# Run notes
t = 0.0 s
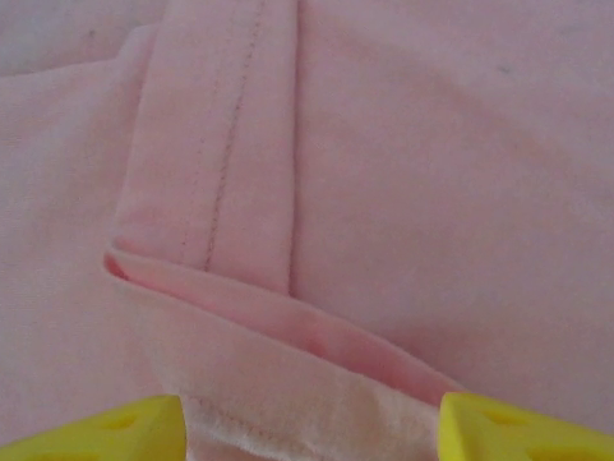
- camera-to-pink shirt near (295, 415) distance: 101 mm
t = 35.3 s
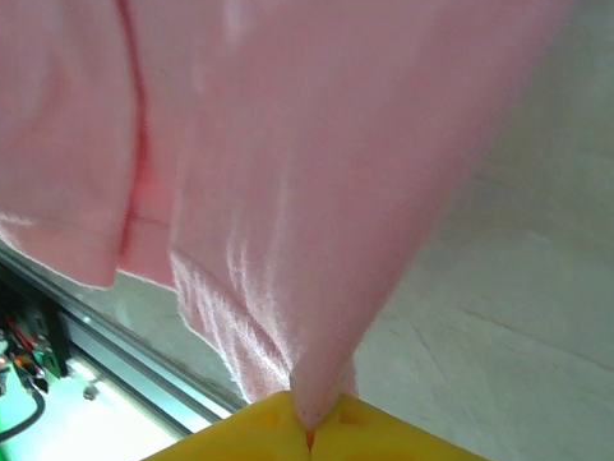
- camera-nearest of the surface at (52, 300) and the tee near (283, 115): The tee near (283, 115)
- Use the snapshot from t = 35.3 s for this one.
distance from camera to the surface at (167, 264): 195 mm
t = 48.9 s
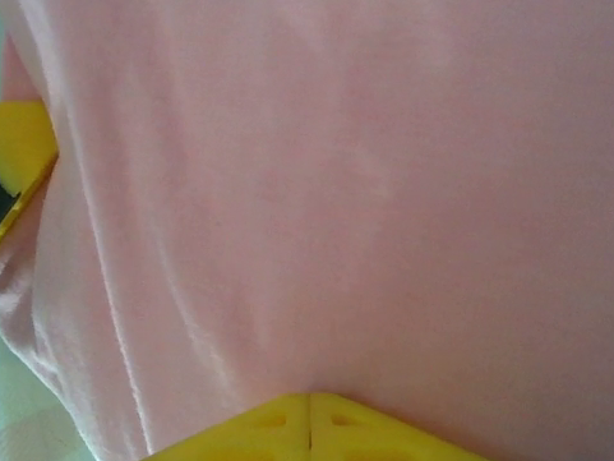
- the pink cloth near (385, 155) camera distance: 101 mm
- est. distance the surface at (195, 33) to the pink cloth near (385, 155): 62 mm
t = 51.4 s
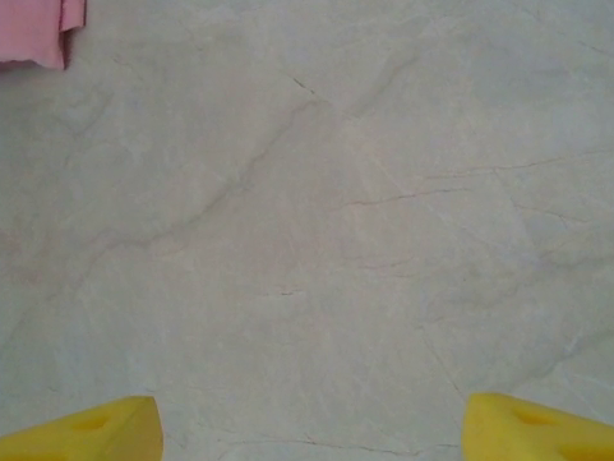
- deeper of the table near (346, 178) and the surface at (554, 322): The table near (346, 178)
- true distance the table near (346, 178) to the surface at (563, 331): 118 mm
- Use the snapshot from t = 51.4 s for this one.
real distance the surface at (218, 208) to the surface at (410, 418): 164 mm
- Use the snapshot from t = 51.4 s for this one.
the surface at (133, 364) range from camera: 367 mm
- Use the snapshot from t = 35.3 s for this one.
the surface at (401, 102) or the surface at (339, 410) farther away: The surface at (401, 102)
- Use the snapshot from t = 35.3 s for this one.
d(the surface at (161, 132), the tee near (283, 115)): 59 mm
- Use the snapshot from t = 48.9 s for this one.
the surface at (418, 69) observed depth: 94 mm
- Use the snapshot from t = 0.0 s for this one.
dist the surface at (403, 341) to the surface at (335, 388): 22 mm
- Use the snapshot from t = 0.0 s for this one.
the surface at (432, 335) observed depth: 113 mm
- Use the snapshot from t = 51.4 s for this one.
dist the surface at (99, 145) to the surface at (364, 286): 264 mm
